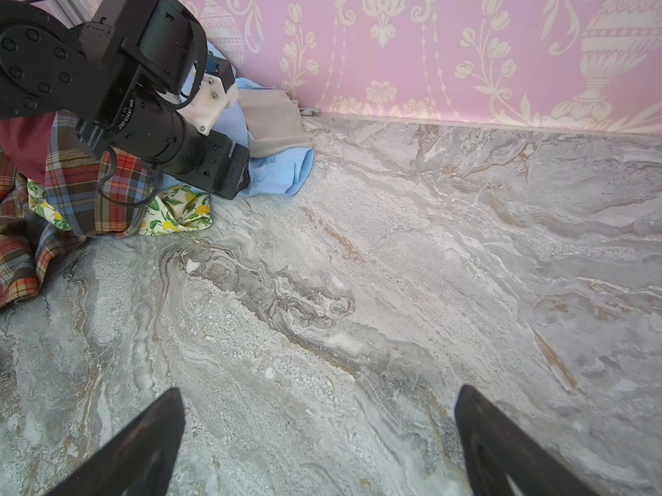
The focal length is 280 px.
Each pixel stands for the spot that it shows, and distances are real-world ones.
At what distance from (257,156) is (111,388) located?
0.328 meters

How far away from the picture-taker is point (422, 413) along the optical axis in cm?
25.7

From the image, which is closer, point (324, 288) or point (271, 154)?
point (324, 288)

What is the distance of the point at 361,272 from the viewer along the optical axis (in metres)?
0.335

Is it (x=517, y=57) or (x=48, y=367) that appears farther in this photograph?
(x=517, y=57)

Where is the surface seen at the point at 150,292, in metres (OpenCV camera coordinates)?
(-0.235, 0.054, 0.357)

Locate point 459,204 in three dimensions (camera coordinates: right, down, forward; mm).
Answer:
(161, -52, 366)

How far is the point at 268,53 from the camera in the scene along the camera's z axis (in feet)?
1.564

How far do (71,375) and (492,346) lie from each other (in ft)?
1.491

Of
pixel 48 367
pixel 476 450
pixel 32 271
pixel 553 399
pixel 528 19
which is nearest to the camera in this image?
pixel 476 450

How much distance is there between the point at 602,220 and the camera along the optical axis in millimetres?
330

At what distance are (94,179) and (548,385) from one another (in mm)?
524

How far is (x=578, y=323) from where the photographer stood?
10.98 inches

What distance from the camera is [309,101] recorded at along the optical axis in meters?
0.524

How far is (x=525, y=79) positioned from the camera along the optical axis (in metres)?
0.393

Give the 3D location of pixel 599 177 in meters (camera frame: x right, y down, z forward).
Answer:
(0.323, -0.081, 0.359)

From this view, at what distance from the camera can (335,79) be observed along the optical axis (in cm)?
47.5

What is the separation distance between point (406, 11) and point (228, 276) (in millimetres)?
399

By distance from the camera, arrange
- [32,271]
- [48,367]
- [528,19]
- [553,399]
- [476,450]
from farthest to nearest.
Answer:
[32,271] → [528,19] → [48,367] → [553,399] → [476,450]

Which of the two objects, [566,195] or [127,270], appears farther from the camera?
[127,270]

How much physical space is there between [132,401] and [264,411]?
0.482 feet

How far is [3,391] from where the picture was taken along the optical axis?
0.314 metres

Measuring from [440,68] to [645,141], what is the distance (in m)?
0.269
